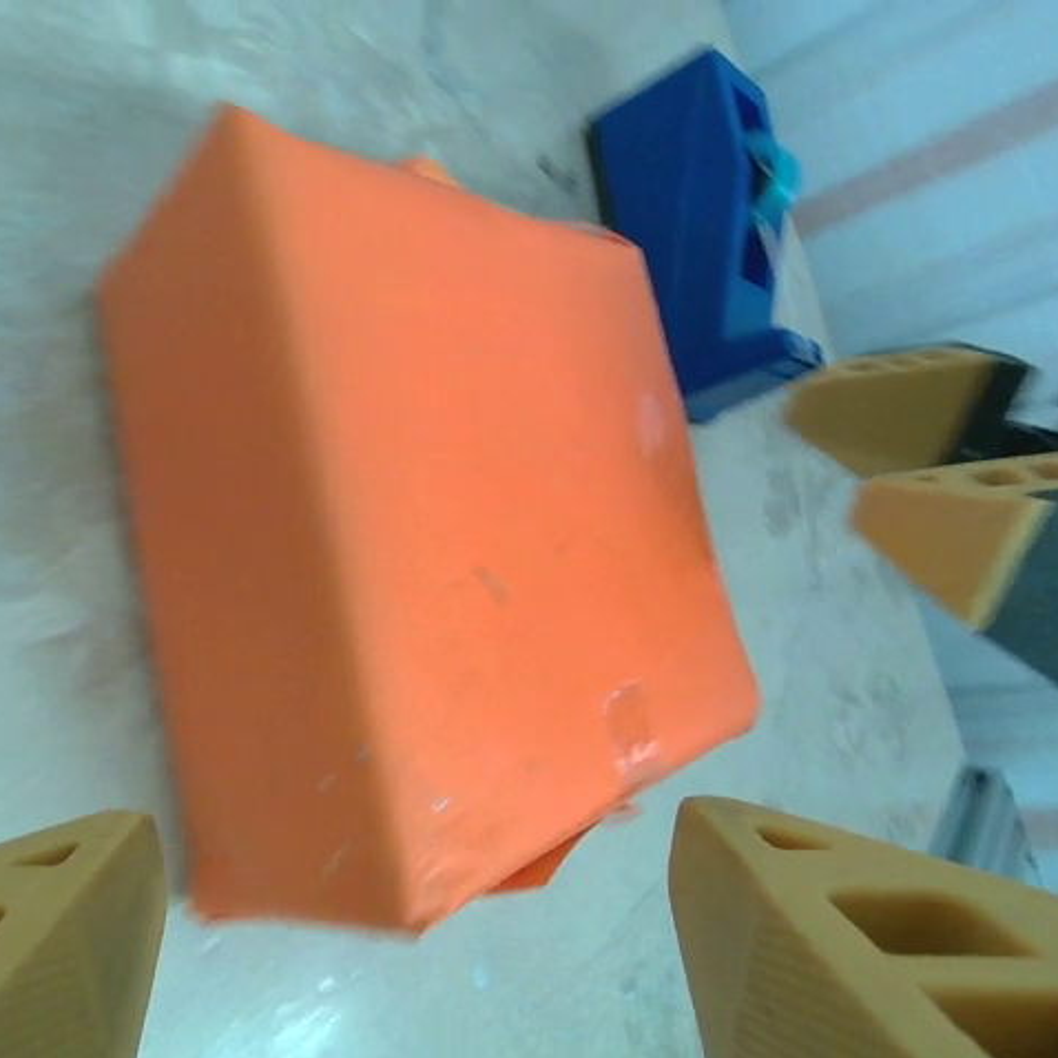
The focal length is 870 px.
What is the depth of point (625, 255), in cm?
25.5
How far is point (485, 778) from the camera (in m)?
0.162
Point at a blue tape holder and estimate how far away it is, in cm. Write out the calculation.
Location: (700, 222)
Opposite edges: (651, 82), (784, 381)
Size in pixels = √((784 − 651)² + (381 − 82)²) = 327 px
True size ≈ 14.9 cm
Depth = focal length × true size / size in pixels = 870 × 14.9 / 327 = 39.6 cm
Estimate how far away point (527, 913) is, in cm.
27.0
